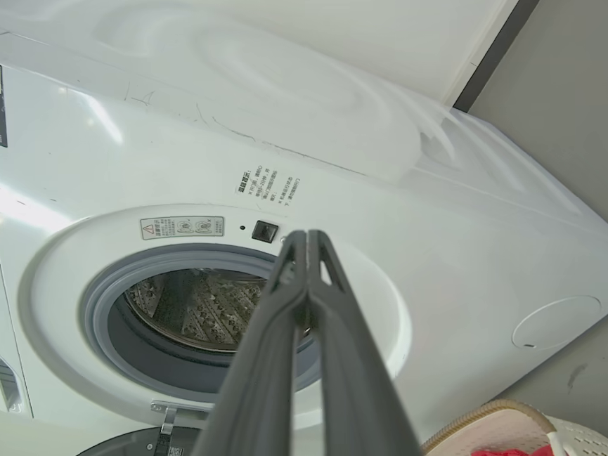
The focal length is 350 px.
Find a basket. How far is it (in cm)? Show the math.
Position in the image: (503, 426)
Edge pixels: (430, 438), (607, 438)
Size in the image = 607 - 430 = 177 px
Physical size ~ 21.1 cm
Distance = focal length * physical size / size in the image = 350 * 21.1 / 177 = 41.7 cm
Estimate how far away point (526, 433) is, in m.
0.450
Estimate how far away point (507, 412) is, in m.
0.411
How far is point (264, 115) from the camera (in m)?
0.322
